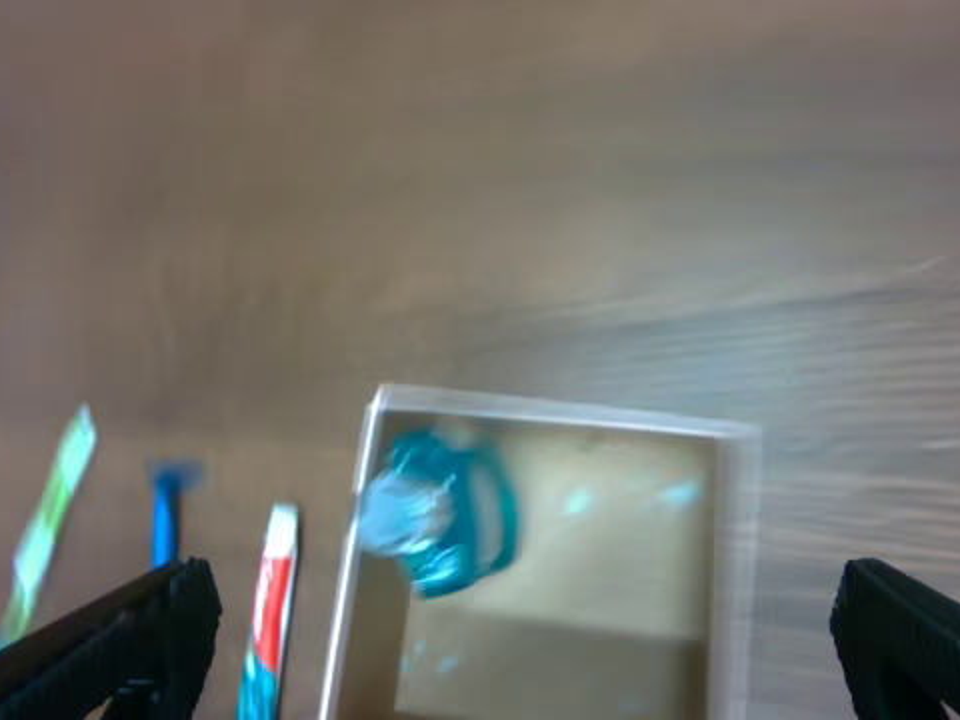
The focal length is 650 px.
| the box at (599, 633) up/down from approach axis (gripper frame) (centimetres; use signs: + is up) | -24 |
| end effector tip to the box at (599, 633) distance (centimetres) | 32 |
